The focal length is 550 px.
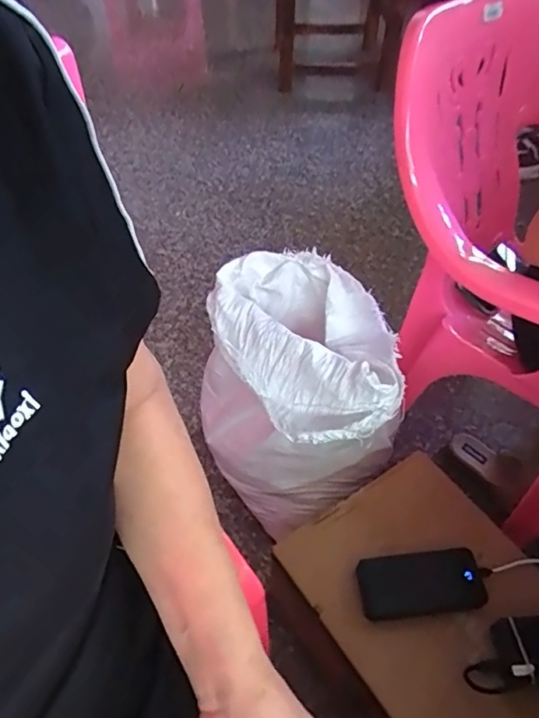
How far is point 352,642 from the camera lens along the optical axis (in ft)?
2.233

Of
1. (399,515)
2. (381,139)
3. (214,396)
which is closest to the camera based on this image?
(399,515)

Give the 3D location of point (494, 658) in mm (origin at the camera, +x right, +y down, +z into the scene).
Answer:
(271, 359, 657)

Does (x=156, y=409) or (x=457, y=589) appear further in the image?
(x=457, y=589)

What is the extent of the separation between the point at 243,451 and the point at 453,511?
0.327m

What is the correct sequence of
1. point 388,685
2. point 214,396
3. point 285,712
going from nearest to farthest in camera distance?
1. point 285,712
2. point 388,685
3. point 214,396

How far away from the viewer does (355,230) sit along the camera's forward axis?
4.964 ft

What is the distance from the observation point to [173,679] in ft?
1.253

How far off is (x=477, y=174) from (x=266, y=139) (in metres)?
1.033

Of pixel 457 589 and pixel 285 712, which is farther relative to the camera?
pixel 457 589

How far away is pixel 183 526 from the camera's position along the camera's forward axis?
360mm

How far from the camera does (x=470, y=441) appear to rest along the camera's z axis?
1.040 metres

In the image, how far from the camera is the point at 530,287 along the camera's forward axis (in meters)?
0.659

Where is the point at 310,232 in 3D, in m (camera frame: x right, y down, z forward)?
(0.110, -0.341, 1.474)

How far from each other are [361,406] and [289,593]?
26.3 centimetres

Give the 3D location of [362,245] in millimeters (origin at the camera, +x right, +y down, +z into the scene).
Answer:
(244, -297, 1434)

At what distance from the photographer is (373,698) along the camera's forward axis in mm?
651

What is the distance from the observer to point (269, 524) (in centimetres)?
91.0

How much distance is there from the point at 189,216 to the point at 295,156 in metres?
0.422

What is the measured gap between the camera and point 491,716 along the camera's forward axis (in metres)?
0.621

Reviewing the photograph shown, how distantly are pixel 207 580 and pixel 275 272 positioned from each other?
0.577 meters

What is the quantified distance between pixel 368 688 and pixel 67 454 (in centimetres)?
58.2

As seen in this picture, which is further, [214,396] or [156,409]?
[214,396]
